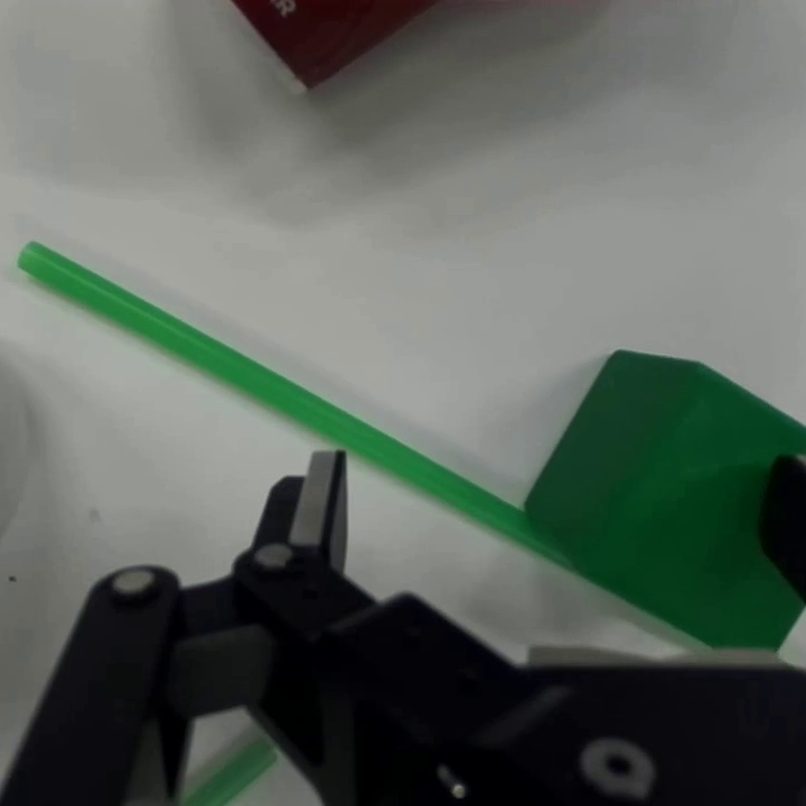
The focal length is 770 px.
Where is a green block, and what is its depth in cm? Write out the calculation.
Position in the image: (642, 505)
Endpoints: (634, 605), (758, 398)
Apparent size = √((758 − 634)² + (605 − 398)²) = 241 px
Real size ≈ 5.0 cm
Depth = focal length × real size / apparent size = 770 × 5.0 / 241 = 16.0 cm
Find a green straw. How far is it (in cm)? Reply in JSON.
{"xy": [69, 278], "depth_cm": 18.9}
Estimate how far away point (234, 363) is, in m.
0.20
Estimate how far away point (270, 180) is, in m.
0.19
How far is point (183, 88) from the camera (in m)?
0.19
